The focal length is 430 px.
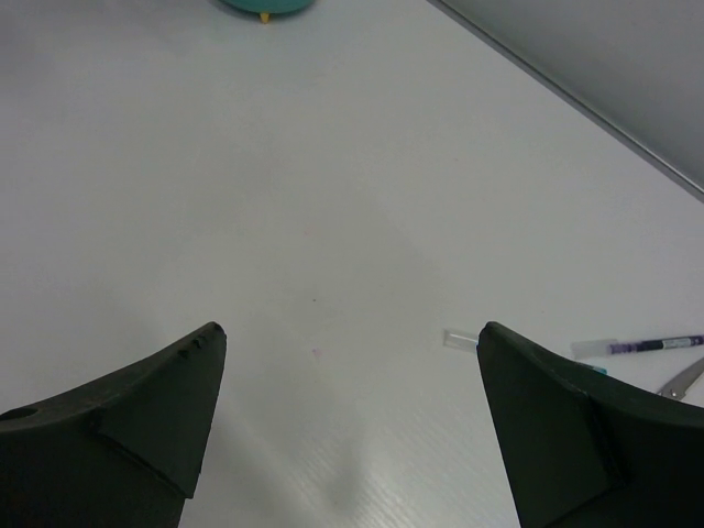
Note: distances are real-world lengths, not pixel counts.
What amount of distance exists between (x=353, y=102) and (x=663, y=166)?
0.383 metres

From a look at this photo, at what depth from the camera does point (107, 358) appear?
1.041 feet

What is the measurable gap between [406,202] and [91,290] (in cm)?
28.1

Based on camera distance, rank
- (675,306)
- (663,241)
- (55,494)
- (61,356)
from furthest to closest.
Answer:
1. (663,241)
2. (675,306)
3. (61,356)
4. (55,494)

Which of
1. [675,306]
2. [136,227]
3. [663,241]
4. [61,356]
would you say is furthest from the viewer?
[663,241]

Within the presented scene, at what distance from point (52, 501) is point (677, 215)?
0.568 m

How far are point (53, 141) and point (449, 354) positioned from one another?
405 mm

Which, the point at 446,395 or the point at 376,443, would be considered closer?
the point at 376,443

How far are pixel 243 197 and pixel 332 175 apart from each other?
8.8cm

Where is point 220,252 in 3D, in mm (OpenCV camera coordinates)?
(-117, -12, 369)

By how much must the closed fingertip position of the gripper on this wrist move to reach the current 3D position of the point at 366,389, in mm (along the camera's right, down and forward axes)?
(9, 71, 185)

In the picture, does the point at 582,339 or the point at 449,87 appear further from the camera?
the point at 449,87

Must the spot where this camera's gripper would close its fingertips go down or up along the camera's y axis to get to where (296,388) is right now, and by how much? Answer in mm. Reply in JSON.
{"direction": "down", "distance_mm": 69}

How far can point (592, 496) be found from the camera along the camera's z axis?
0.079 meters

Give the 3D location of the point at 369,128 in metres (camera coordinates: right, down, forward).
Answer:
(0.012, -0.147, 0.457)

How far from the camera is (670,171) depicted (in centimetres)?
51.7

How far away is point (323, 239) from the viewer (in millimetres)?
389

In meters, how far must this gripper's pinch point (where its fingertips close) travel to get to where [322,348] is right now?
0.201

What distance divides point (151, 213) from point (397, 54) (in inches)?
13.42

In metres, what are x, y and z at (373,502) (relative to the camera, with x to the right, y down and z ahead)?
(0.011, 0.164, 0.299)

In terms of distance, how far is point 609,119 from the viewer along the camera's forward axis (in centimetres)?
55.0

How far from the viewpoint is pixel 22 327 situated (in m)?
0.319

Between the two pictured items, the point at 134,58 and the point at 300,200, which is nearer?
the point at 300,200

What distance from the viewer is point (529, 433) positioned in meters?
0.107

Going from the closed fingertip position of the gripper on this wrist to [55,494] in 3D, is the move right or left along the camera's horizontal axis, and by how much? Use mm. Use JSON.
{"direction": "left", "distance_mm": 44}

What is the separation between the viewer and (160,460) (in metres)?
0.098

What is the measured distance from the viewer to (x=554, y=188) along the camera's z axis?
1.497ft
